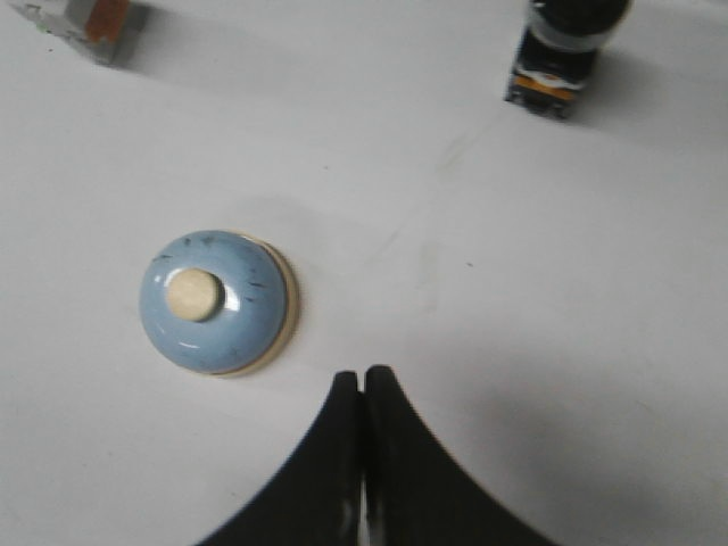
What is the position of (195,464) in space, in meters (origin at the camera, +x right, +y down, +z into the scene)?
(-0.070, 0.087, 0.241)

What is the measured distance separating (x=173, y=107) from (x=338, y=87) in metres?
0.081

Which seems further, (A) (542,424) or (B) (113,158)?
(B) (113,158)

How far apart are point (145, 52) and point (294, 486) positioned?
0.263 metres

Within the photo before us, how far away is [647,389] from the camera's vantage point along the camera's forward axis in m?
0.234

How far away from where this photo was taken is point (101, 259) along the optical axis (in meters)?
0.261

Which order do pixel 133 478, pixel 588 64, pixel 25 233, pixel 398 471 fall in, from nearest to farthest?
pixel 398 471 < pixel 588 64 < pixel 133 478 < pixel 25 233

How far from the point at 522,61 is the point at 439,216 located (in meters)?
0.072

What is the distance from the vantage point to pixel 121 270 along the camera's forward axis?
0.260m

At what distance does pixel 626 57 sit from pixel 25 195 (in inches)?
11.41

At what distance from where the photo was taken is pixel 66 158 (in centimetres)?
27.2

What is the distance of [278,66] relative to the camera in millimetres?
273

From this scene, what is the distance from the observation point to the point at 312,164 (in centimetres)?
26.3

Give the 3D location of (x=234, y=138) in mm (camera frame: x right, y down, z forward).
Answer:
(-60, -58, 268)

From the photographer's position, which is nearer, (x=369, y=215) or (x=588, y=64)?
(x=588, y=64)

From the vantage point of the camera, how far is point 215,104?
272mm

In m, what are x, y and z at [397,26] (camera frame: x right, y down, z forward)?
(0.018, -0.113, 0.273)

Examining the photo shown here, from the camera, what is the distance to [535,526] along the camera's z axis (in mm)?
227

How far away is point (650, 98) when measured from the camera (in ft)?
0.844

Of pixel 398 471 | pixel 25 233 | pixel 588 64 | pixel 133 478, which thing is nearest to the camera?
pixel 398 471

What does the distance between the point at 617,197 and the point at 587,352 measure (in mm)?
70

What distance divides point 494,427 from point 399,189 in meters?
0.111

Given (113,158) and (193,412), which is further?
(113,158)
